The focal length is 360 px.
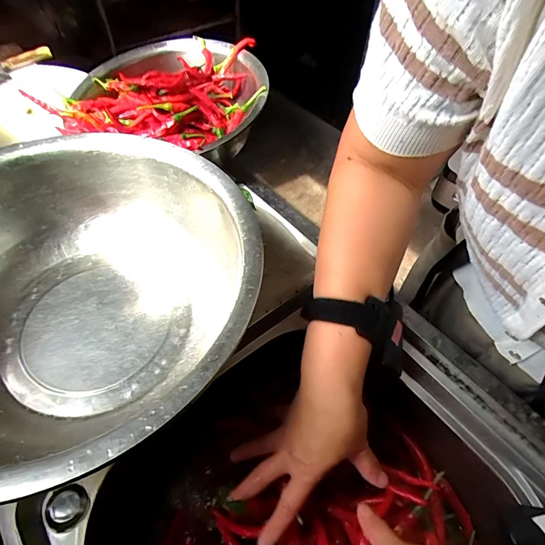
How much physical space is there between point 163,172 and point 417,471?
0.45 meters

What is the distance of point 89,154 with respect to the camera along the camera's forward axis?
1.307 ft

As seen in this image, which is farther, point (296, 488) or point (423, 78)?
point (296, 488)

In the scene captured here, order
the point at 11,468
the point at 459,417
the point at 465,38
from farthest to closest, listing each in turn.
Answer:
the point at 459,417
the point at 11,468
the point at 465,38

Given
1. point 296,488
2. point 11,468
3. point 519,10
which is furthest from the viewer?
point 296,488

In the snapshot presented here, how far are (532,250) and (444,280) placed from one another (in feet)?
0.72

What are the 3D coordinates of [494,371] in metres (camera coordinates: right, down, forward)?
(0.260, 0.116, 0.415)

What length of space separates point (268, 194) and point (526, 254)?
0.34 m

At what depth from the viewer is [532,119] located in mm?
190

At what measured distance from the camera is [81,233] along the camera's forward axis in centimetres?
44.5

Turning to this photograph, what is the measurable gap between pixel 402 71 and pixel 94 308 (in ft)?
1.22

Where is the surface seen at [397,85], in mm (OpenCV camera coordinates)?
(83, -124, 235)

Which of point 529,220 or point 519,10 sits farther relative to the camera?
point 529,220

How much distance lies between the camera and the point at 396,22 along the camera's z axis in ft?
0.72

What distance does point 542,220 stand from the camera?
219mm

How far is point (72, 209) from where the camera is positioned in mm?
433

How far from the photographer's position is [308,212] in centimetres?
162.8

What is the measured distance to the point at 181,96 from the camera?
0.49 metres

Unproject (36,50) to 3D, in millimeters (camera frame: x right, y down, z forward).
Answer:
(-569, -535, 856)

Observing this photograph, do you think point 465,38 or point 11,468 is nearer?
point 465,38

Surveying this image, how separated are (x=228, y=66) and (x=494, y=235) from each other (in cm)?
47.6

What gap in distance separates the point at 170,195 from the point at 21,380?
244 millimetres

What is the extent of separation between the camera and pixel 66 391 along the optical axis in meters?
0.34
